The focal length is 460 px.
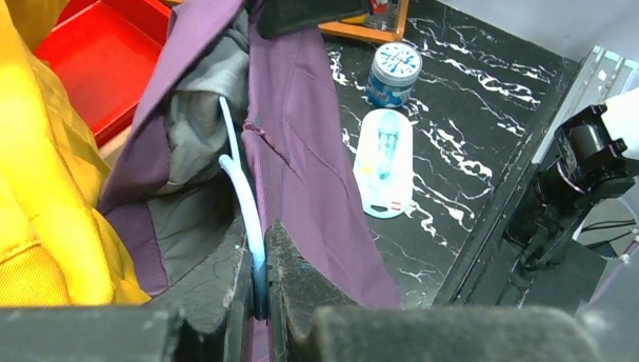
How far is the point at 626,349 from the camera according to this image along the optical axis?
0.550m

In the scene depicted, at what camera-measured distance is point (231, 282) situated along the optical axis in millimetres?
87

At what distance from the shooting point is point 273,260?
101 millimetres

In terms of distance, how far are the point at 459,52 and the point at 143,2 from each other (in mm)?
494

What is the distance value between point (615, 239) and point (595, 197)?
11.4 centimetres

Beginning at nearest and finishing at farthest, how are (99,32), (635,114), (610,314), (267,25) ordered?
(267,25), (635,114), (610,314), (99,32)

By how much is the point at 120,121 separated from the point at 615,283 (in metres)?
0.631

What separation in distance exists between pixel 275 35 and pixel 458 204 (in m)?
0.395

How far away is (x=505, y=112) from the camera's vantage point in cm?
69.5

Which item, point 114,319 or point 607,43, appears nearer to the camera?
point 114,319

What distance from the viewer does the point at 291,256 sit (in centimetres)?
10.5

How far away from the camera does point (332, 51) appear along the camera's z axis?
716 mm

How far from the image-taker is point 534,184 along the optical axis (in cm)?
61.9

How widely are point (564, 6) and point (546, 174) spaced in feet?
1.017

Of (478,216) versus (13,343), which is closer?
(13,343)

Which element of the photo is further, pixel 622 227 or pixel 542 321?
pixel 622 227

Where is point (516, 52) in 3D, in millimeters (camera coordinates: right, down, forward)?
(311, -207, 756)

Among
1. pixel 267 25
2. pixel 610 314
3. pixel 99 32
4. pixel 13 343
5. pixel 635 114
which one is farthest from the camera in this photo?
pixel 99 32

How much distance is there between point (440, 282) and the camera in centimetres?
56.1

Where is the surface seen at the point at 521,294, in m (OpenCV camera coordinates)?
(0.235, 0.132, 0.566)

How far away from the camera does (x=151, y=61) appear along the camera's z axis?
0.666 m

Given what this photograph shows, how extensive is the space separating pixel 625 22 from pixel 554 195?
0.331 m

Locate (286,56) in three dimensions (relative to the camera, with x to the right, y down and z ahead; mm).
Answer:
(-23, -84, 305)
